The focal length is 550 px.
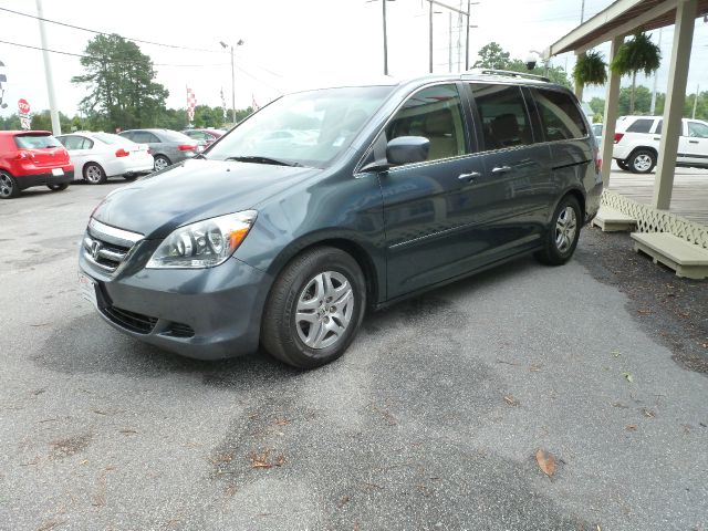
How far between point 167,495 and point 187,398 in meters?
0.80

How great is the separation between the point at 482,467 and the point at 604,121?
370 inches

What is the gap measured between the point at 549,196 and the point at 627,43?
16.4 ft

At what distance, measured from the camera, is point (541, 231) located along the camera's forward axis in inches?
204

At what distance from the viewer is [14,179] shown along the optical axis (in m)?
12.0

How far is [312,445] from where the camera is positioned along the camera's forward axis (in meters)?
2.61

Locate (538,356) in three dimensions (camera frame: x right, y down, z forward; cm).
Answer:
(118, 59, 356)

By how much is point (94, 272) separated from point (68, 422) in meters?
0.87

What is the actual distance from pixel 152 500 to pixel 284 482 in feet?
1.75

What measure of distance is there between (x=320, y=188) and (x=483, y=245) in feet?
5.71

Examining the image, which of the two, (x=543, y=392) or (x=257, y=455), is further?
(x=543, y=392)

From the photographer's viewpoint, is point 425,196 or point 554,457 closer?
point 554,457

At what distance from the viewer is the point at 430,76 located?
13.5 feet

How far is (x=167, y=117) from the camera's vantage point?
2995 inches

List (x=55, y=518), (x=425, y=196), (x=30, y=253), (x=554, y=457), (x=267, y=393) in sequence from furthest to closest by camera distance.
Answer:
(x=30, y=253) → (x=425, y=196) → (x=267, y=393) → (x=554, y=457) → (x=55, y=518)

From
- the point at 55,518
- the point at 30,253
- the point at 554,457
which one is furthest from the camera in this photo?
the point at 30,253

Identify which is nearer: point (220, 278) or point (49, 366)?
point (220, 278)

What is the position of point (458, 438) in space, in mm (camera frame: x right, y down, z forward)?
(499, 826, 2645)

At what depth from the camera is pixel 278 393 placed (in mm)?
3086

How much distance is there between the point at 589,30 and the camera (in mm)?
9156

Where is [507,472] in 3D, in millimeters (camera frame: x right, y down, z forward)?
(662, 897, 2396)

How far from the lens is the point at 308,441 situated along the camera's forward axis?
2633 mm

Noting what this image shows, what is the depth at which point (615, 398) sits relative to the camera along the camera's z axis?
3035mm
